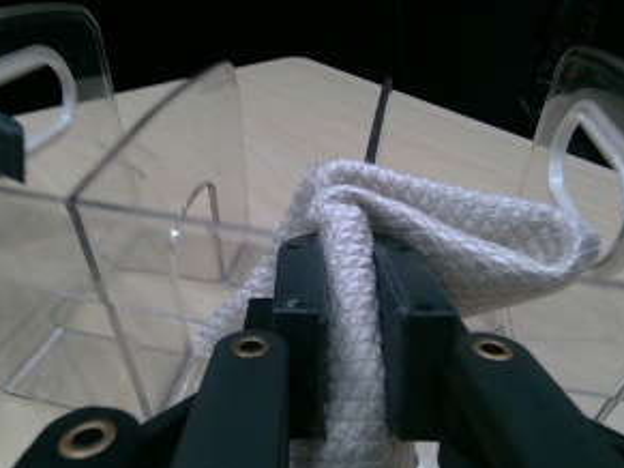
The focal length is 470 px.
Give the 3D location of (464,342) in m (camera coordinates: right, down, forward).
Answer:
(0.023, 0.016, 0.071)

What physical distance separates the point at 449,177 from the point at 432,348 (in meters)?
0.355

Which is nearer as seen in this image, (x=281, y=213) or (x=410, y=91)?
(x=281, y=213)

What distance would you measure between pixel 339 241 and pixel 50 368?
0.666 ft

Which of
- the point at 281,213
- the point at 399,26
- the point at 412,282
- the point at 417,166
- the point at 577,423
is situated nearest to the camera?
the point at 577,423

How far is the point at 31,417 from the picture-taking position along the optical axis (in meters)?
0.205

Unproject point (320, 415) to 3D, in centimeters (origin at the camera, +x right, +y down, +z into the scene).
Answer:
(0.1, 3.0, 7.6)

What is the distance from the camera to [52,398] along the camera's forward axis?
0.213m

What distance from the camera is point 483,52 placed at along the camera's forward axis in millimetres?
1537

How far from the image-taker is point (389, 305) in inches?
3.17

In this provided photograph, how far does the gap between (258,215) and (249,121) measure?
0.574ft

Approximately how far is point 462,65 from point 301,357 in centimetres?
168.0

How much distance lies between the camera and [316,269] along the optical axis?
84 mm

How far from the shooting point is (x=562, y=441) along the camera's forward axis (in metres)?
0.052

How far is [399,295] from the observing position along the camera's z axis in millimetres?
78

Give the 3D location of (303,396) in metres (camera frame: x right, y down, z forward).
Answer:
(-0.001, 0.026, 0.074)

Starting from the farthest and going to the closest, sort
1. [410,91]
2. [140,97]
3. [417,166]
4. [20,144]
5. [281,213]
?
[410,91]
[140,97]
[417,166]
[281,213]
[20,144]

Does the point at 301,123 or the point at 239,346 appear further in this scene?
the point at 301,123

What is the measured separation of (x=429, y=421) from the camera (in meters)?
0.075

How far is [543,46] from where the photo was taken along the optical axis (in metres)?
1.540

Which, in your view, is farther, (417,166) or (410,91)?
(410,91)

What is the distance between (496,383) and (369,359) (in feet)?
0.082
